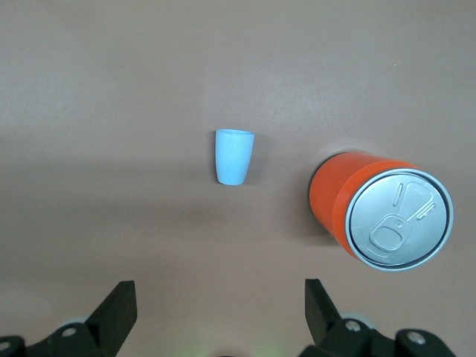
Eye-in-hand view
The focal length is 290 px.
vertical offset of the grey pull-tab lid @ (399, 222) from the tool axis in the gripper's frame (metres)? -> The up/down move of the end effector in its own frame that lines it up with the grey pull-tab lid @ (399, 222) is 0.037 metres down.
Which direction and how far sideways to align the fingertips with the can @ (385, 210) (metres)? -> 0.232 metres to the right to line up with the can @ (385, 210).
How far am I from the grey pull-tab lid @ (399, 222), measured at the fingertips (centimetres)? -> The grey pull-tab lid @ (399, 222) is 36.9 centimetres away.
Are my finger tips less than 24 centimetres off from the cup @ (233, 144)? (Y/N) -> N
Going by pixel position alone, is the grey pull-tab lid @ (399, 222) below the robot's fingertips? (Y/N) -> N.
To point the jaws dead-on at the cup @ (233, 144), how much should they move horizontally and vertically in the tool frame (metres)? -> In the gripper's own frame, pointing the fingers straight at the cup @ (233, 144) calls for a shift of 0.003 metres to the right and 0.081 metres up.
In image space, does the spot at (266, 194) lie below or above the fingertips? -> The spot at (266, 194) appears above the fingertips in the image.
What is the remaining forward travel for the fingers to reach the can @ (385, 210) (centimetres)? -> 26.4 centimetres or so.
